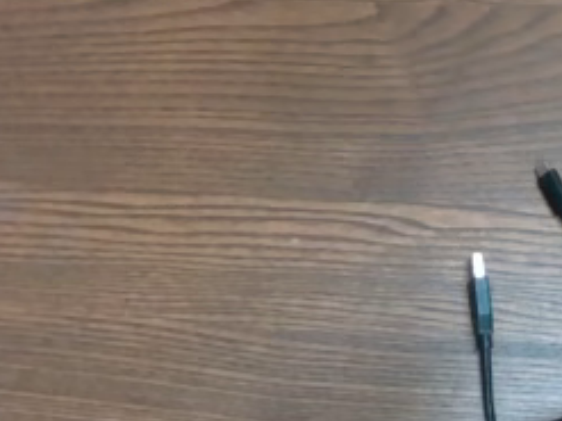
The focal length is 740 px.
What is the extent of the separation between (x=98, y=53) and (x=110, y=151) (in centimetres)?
6.3

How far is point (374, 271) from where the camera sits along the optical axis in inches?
15.34

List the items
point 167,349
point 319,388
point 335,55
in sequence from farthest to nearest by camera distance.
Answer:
point 335,55, point 167,349, point 319,388

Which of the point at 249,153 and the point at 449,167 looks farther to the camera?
the point at 249,153

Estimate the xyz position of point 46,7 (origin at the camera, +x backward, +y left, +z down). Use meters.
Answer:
(-0.485, 0.136, -0.120)

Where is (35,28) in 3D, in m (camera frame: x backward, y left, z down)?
(-0.482, 0.142, -0.107)

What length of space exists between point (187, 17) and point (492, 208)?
213mm

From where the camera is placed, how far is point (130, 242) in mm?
426

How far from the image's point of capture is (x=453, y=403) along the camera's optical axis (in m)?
0.36

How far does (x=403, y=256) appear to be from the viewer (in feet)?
1.27

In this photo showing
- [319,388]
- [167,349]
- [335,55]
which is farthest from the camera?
[335,55]

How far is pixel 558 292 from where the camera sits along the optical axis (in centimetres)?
36.4

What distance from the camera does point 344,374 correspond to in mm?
377

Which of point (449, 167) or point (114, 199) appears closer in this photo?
point (449, 167)

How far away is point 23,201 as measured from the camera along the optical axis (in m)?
0.45

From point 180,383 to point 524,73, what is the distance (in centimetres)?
25.1

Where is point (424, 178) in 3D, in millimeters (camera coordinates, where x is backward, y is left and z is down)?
(-399, -78, -17)

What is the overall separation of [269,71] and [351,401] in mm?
193

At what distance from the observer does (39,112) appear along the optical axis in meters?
0.46

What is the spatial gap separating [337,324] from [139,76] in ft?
0.62

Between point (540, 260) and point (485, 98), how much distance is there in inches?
3.81

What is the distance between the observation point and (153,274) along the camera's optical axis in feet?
1.37

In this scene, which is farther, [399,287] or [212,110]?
[212,110]
